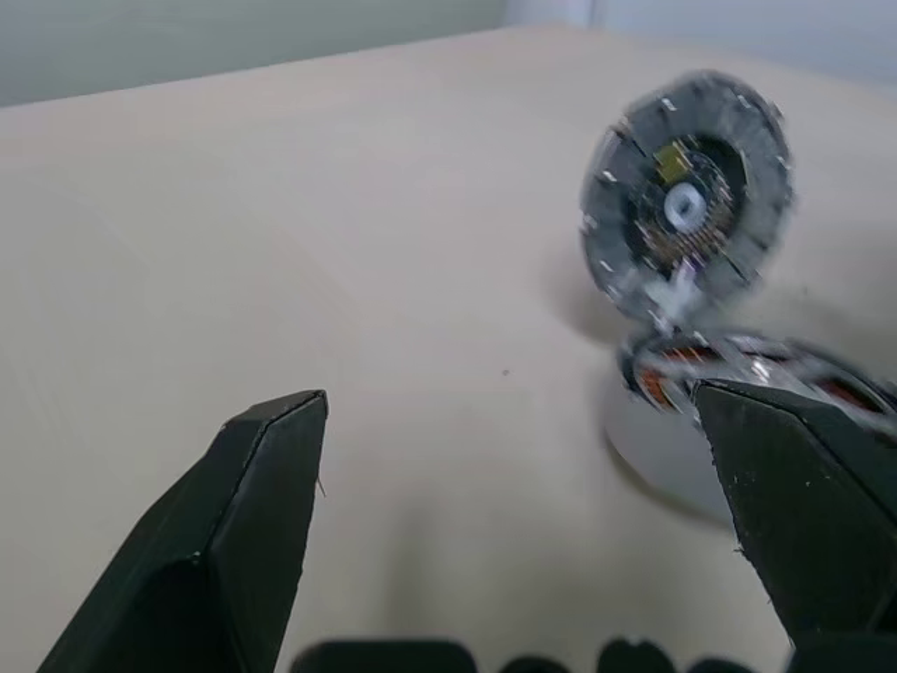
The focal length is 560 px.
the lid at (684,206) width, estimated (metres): 0.071
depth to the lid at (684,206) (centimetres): 19.5
